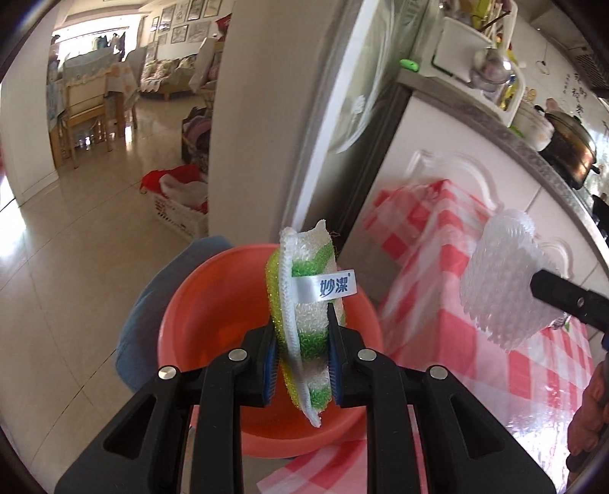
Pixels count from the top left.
Pixel (359, 140) is less than 80 centimetres from camera, true?
Yes
Locate an orange plastic bin with one point.
(198, 315)
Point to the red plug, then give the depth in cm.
Not in frame
Find a green-and-white striped sponge. Give the pixel, then the depth in cm.
(305, 334), 8.2 centimetres
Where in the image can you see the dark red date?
Not visible
Pixel (498, 281) and pixel (236, 290): how much farther off is the second one in cm?
18.5
